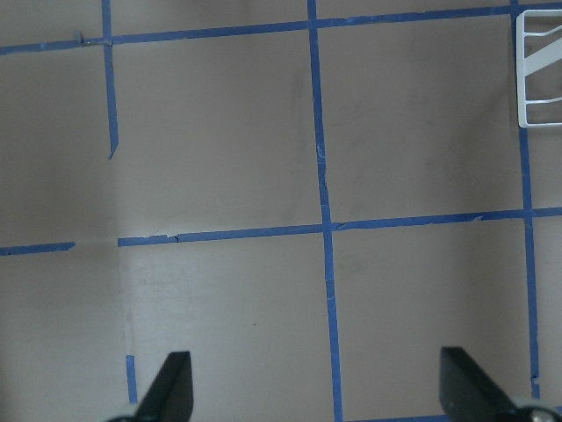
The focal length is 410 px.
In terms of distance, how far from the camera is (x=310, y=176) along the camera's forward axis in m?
0.479

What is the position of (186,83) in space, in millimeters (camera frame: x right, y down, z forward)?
(-117, -146, 477)

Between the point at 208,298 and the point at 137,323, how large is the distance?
0.091 m

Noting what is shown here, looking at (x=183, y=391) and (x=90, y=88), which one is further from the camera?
(x=90, y=88)

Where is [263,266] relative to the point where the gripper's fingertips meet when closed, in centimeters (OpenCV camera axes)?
(-3.7, 0.9, 32.3)

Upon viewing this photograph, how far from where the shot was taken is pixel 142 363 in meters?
0.487

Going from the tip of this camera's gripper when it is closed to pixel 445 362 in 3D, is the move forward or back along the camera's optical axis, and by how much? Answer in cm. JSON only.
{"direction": "back", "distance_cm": 2.0}

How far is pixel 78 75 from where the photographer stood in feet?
1.568

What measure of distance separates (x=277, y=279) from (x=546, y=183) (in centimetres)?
33.7

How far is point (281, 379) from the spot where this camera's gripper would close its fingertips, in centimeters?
35.7

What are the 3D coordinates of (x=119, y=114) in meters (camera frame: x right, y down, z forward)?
(-0.196, -0.111, 0.479)

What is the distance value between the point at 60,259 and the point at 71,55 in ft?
0.794

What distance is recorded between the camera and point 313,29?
47.4cm

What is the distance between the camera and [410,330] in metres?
0.483

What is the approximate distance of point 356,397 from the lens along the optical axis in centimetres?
48.6

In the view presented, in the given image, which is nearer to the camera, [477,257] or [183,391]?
[183,391]

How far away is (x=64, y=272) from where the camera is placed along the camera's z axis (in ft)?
1.589

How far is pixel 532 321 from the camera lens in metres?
0.481

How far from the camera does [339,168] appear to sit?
479 millimetres

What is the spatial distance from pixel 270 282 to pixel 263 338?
67mm

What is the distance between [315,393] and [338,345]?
6.5cm

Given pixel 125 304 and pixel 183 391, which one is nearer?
pixel 183 391

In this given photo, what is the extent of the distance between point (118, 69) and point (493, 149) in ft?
1.483

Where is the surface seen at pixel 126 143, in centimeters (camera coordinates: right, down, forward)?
(-18.8, -7.6, 48.0)

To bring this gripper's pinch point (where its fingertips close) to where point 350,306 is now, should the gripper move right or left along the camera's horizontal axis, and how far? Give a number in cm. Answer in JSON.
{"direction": "right", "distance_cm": 6.6}
